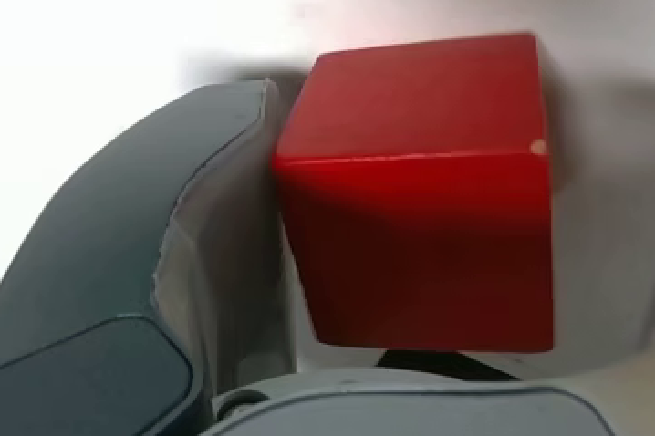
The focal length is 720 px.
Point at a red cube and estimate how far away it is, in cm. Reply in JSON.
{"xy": [422, 192], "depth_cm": 10.3}
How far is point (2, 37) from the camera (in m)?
0.16
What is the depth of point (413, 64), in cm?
12.5
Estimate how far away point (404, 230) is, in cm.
10.8
